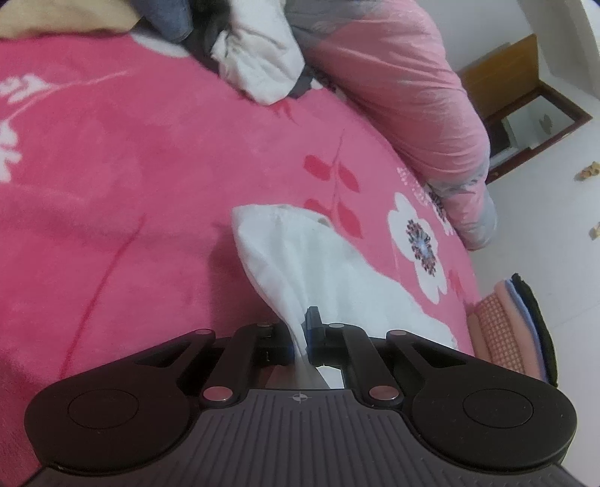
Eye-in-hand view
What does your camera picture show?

It shows my black gripper over a pink floral bedspread, with a piece of white fabric between its fingertips and pillows and other cloth items nearby.

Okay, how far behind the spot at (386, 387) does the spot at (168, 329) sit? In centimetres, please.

The gap is 5.3cm.

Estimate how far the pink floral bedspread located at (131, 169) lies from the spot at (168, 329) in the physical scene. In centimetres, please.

Estimated: 9.4cm.

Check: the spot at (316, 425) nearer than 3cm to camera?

nope

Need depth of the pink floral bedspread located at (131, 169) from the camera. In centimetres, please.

About 13.8cm.

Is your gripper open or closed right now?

It is nearly closed, with its fingertips pinching white fabric.

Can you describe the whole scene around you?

I'm above a bed covered with a pink spread patterned with white flowers and red leaves, and my black gripper is holding up part of a white cloth. More crumpled fabric and a pink and grey pillow lie towards the far side of the bed, and a stack of folded cloth is at the right. Beyond the bed are pale walls and a brown wooden frame or opening.

